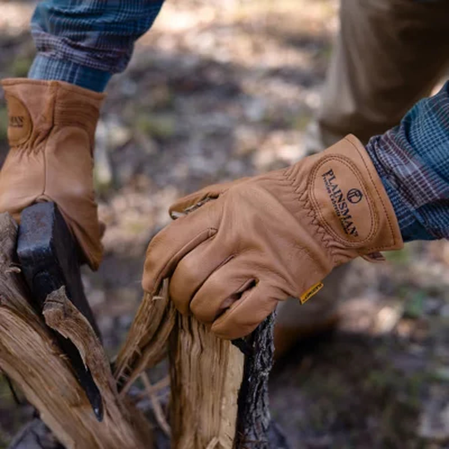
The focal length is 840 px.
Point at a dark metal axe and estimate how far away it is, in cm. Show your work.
Pixel: (54, 273)
Opposite edges: (33, 204), (99, 420)
Apparent span = sqrt((99 - 33)^2 + (420 - 204)^2) = 226 px
Physical span: about 18.7 cm
Depth = focal length * physical span / apparent span = 840 * 18.7 / 226 = 69.5 cm
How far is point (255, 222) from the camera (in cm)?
67.4
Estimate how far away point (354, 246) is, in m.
0.70
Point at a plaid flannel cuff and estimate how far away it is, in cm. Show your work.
Pixel: (68, 73)
Opposite edges: (31, 65), (108, 81)
Apparent span = sqrt((108 - 31)^2 + (81 - 65)^2) = 79 px
Physical span: about 7.5 cm
Depth = focal length * physical span / apparent span = 840 * 7.5 / 79 = 79.7 cm
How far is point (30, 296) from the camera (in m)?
0.71
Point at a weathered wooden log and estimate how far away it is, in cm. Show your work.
Pixel: (205, 379)
Opposite edges: (136, 316), (285, 448)
Apparent span = sqrt((285 - 136)^2 + (448 - 316)^2) = 199 px
Physical span: about 18.0 cm
Depth = focal length * physical span / apparent span = 840 * 18.0 / 199 = 76.0 cm
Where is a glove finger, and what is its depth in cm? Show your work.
Pixel: (177, 244)
Opposite edges: (142, 285), (212, 207)
Apparent span = sqrt((212 - 142)^2 + (285 - 207)^2) = 105 px
Physical span: about 8.5 cm
Depth = focal length * physical span / apparent span = 840 * 8.5 / 105 = 68.0 cm
